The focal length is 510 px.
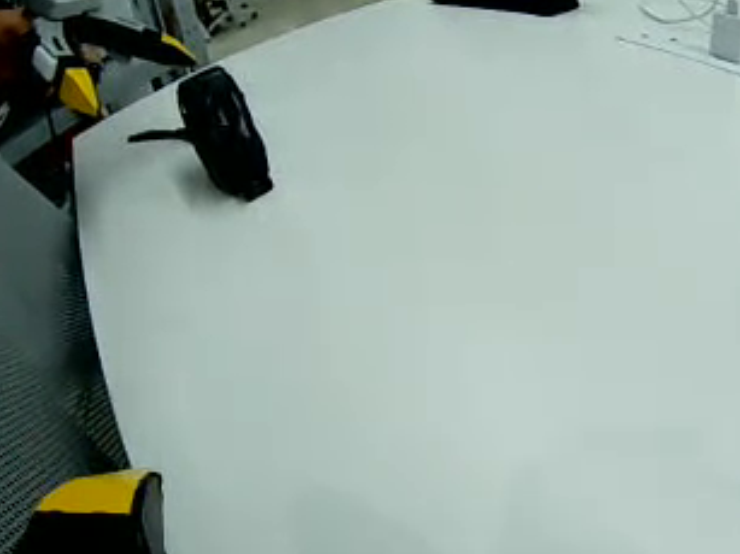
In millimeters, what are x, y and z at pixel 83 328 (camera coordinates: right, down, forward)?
(-208, 40, 327)

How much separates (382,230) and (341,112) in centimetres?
19.6

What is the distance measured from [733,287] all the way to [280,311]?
9.61 inches

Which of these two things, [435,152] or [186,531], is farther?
[435,152]

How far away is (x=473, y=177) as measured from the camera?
337mm

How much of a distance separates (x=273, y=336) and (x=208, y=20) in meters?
4.41

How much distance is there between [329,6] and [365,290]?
4.17m

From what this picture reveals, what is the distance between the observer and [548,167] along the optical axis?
12.92 inches

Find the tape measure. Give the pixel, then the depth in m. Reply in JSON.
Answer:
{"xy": [227, 128], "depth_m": 0.352}

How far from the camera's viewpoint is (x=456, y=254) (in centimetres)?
28.3

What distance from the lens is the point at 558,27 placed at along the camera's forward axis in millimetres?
545

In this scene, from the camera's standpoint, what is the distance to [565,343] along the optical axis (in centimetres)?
22.3

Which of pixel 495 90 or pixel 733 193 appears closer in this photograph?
pixel 733 193

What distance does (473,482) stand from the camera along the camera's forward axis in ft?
0.61

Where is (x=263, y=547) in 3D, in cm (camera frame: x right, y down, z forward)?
(-4.6, 10.8, 18.3)

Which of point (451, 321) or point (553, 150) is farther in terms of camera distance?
point (553, 150)

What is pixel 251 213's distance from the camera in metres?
0.36

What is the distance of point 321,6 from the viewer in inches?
150.73
